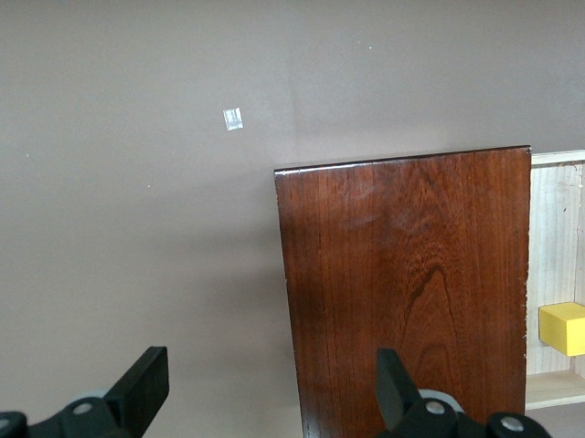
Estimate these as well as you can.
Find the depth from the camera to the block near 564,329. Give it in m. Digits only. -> 0.444
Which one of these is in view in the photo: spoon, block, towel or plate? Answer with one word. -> Block
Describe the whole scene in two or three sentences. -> A glossy reddish-brown wooden panel stands in front of a plain grey-brown surface, beside a pale wooden compartment with a yellow block in it. Two black gripper fingers reach in from the bottom edge. A small shiny whitish square is on the plain surface at the upper left.
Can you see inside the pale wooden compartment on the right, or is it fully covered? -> Its inside is partly visible
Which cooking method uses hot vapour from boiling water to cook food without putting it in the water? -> Steaming
